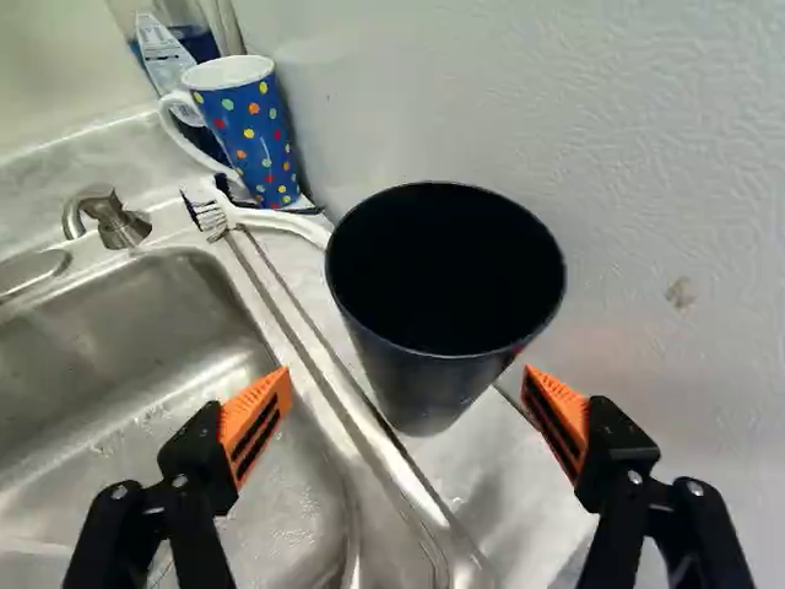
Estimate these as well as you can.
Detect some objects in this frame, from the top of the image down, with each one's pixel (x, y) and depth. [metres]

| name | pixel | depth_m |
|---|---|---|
| blue liquid bottle | [166, 37] | 0.280 |
| blue polka dot mug | [238, 97] | 0.273 |
| white dish brush | [212, 211] | 0.324 |
| metal faucet | [118, 228] | 0.333 |
| black cup | [437, 288] | 0.177 |
| stainless steel sink | [102, 361] | 0.368 |

